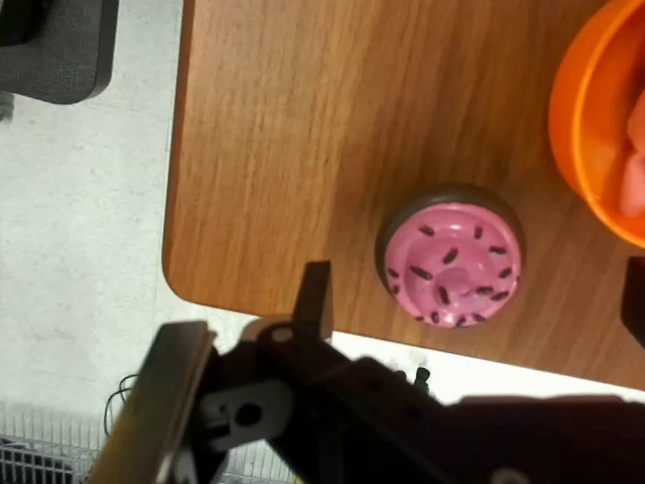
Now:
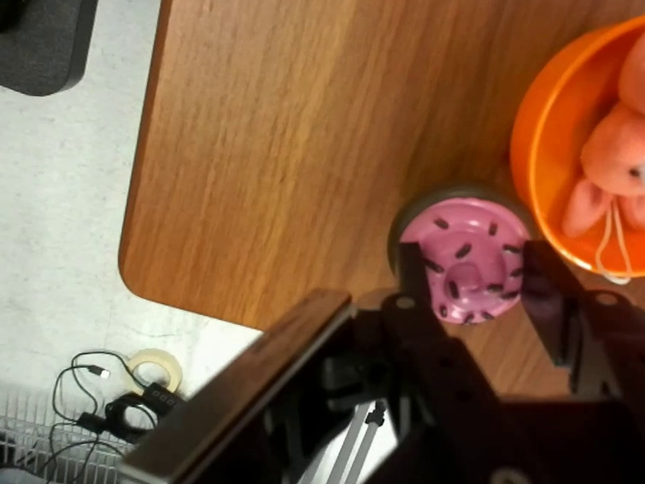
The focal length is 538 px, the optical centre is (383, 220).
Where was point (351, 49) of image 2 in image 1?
[389, 13]
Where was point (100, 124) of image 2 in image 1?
[127, 147]
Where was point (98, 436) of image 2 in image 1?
hidden
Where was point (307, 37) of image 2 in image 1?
[341, 4]
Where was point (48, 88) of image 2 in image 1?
[77, 95]
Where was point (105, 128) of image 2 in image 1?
[133, 151]
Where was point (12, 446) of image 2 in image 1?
[68, 473]
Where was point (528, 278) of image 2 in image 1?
moved
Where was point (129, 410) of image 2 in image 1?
hidden
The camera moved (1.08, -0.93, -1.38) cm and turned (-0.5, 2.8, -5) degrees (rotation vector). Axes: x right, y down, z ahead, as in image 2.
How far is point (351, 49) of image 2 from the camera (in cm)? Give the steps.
Same point in image 1: (389, 13)
Lens distortion: small
Corrected for the turn = (389, 13) rotated by (0.5, -2.8, 5) degrees = (381, 8)
Shift in y = 8 − 49 = -41 px
Pixels from centre = 8 − 220 = -212 px
Depth = (focal length × move down − pixels from centre × move ahead) / shift = (538 × (-0.93) − (-212) × (-1.38)) / (-41) = (-500.34 − 292.56) / (-41) = -792.9 / (-41) = 19.3 cm
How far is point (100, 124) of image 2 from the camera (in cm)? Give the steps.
Same point in image 1: (127, 147)
Lens distortion: small
Corrected for the turn = (127, 147) rotated by (0.5, -2.8, 5) degrees = (101, 117)
Shift in y = 117 − 124 = -7 px, too small to triangulate
Estimated depth ≈ 92.3 cm
